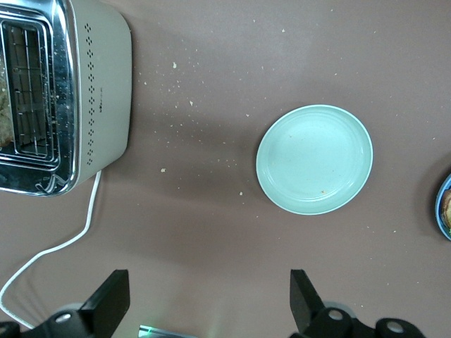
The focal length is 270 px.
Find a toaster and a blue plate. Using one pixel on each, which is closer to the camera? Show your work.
Toaster: at (66, 48), depth ≈ 27.5 cm
Blue plate: at (315, 153), depth ≈ 48.1 cm
Depths: 27.5 < 48.1
Closer: toaster
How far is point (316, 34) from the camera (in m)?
0.423
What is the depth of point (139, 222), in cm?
54.7
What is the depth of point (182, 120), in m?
0.475
